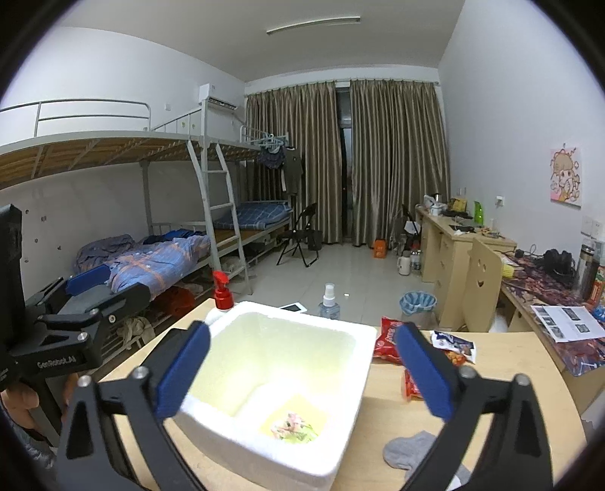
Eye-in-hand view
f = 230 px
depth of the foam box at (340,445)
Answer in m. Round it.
0.1m

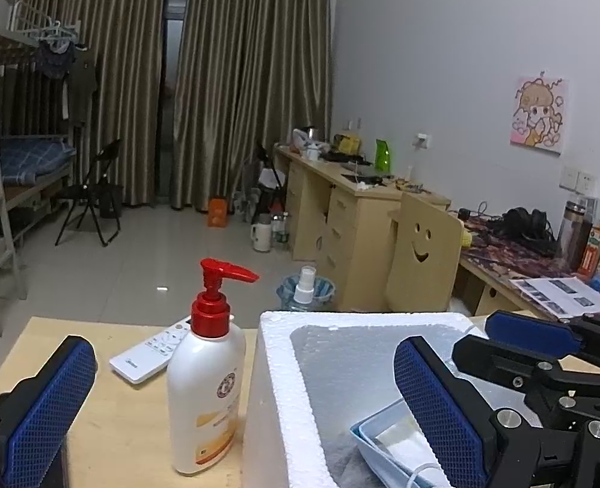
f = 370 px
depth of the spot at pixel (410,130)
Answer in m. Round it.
2.2m

